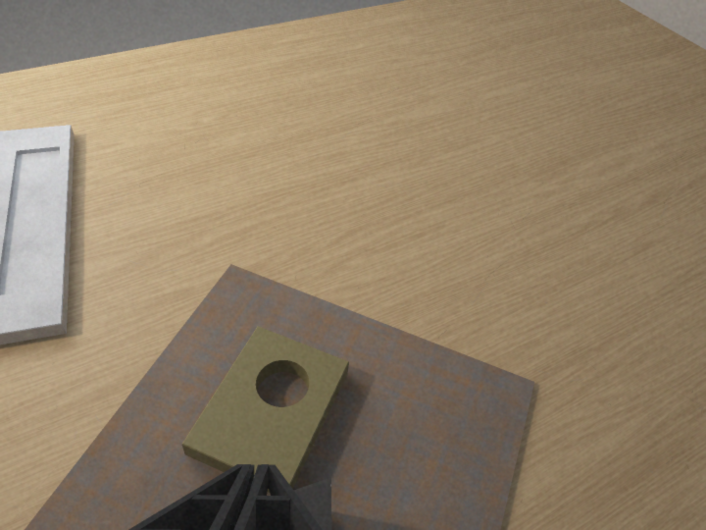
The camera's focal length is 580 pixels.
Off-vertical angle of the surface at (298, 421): 90°
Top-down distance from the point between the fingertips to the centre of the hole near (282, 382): 111 millimeters
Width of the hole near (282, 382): 29 millimeters
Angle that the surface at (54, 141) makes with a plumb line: 89°
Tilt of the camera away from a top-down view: 42°
